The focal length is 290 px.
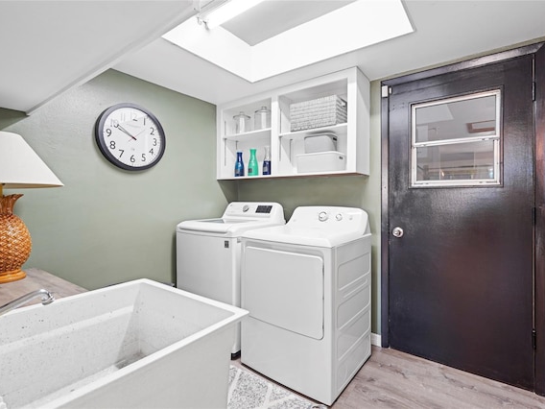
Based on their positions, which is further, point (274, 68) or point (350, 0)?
point (274, 68)

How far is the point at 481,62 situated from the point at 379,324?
204 centimetres

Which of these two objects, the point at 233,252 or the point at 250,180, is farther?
the point at 250,180

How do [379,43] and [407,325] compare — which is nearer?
[379,43]

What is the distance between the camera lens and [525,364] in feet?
5.95

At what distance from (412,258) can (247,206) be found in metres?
1.51

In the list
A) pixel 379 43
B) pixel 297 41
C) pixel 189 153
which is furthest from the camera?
pixel 189 153

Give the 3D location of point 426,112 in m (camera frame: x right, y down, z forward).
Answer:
(1.15, -0.69, 2.17)

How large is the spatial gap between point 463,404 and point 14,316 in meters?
2.24

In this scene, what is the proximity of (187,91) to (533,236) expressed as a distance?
278 centimetres

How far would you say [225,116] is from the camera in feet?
9.71

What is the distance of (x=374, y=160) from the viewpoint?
2374mm

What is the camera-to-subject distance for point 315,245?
1.75 m

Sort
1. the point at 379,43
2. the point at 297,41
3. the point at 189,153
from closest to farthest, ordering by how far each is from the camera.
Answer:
1. the point at 379,43
2. the point at 297,41
3. the point at 189,153

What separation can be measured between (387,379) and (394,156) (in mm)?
1594

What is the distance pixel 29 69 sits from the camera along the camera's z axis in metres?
1.14

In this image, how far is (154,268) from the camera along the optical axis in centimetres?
247

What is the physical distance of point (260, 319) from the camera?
2008mm

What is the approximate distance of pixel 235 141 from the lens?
3.08 metres

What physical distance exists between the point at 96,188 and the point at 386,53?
2.21m

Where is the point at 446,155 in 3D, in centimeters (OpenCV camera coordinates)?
(125, -36, 209)

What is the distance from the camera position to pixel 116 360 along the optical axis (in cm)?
106

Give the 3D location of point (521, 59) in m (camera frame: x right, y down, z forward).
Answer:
(1.57, -0.91, 1.81)
